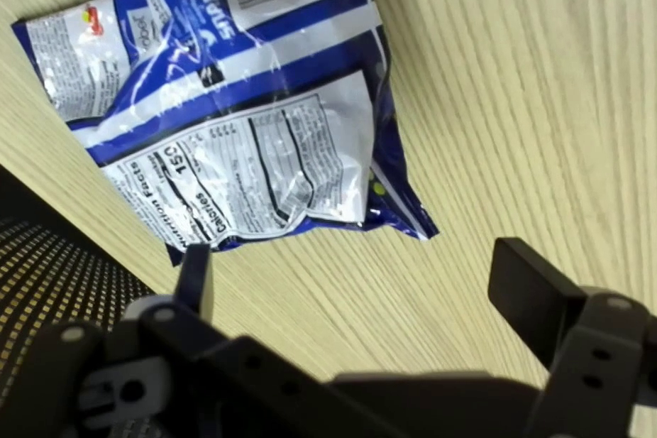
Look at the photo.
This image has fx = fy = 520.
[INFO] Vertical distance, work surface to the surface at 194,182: 44 mm
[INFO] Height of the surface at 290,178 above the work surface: 61 mm
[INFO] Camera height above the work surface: 188 mm
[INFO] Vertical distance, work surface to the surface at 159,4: 18 mm
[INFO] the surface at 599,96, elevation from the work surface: 0 mm
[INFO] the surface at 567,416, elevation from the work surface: 156 mm
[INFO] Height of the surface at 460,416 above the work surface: 154 mm
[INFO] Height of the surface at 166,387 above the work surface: 145 mm
